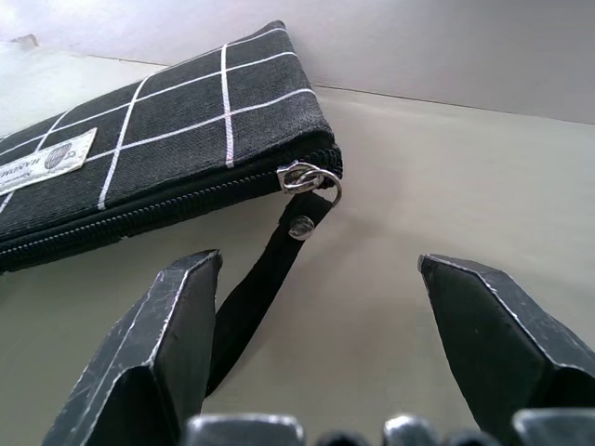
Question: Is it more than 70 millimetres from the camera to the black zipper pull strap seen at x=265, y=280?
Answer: yes

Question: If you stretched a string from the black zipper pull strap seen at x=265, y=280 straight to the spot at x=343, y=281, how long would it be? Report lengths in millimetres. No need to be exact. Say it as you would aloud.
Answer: twenty-five millimetres

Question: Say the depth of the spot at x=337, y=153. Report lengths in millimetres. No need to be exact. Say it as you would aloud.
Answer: one hundred eleven millimetres

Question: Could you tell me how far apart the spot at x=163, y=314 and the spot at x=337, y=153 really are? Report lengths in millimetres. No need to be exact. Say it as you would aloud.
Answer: seventy millimetres

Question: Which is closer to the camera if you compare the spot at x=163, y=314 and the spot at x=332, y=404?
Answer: the spot at x=163, y=314

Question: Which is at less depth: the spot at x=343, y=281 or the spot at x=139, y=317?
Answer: the spot at x=139, y=317

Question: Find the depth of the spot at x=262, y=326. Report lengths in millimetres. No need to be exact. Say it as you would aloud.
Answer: one hundred eleven millimetres

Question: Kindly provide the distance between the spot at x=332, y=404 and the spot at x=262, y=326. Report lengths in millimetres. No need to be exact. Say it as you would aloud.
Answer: thirty-one millimetres

